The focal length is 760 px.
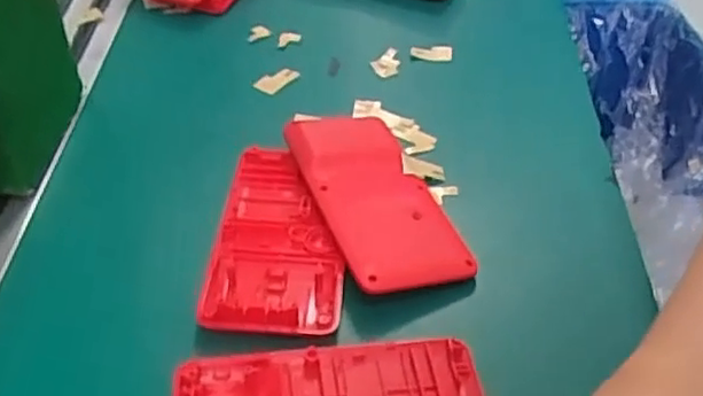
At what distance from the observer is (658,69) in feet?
2.717

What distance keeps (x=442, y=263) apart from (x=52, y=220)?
1.030 feet

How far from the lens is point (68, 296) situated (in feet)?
1.821

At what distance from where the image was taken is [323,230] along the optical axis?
0.365m

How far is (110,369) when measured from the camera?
1.861ft

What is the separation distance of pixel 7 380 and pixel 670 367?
46.8 centimetres

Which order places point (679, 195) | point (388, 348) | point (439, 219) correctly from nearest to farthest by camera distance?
point (388, 348) < point (439, 219) < point (679, 195)

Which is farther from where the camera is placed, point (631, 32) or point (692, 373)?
point (631, 32)

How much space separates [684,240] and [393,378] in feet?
1.458

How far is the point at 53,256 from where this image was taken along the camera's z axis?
548 mm

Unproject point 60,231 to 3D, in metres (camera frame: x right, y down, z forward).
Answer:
(-0.204, 0.023, 0.544)

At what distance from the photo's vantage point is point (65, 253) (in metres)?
0.548

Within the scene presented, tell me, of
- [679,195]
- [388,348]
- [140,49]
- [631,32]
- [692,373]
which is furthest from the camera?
[631,32]

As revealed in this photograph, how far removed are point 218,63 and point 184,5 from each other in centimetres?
6.0

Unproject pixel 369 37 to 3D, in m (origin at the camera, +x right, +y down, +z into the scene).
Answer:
(0.013, -0.108, 0.512)

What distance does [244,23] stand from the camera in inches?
20.16

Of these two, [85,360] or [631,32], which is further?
[631,32]

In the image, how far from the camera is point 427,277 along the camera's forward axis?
0.344 metres

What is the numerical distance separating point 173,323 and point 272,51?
217mm

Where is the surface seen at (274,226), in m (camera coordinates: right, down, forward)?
(-0.037, 0.014, 0.371)

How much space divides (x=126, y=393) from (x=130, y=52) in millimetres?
250

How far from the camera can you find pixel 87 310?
1.833 ft

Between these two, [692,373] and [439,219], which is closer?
[692,373]
